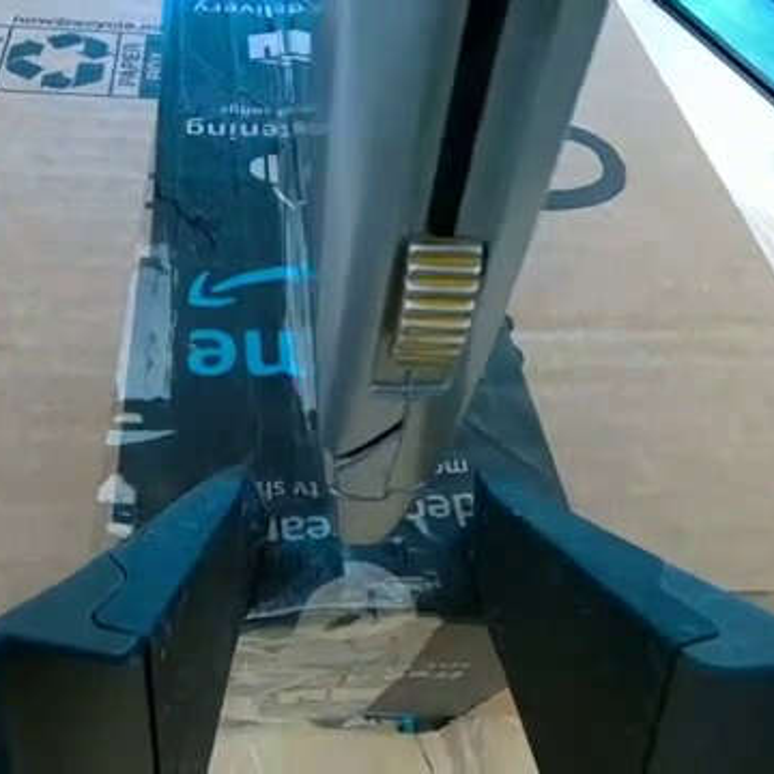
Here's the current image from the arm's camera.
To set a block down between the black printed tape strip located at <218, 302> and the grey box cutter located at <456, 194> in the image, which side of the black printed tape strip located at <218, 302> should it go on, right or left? Right.
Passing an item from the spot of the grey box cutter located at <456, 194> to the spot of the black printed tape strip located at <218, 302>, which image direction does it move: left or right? Left.
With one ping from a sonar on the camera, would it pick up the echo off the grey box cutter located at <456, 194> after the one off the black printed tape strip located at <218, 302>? No.
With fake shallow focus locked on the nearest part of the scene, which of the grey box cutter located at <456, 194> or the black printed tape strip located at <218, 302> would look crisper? The grey box cutter.
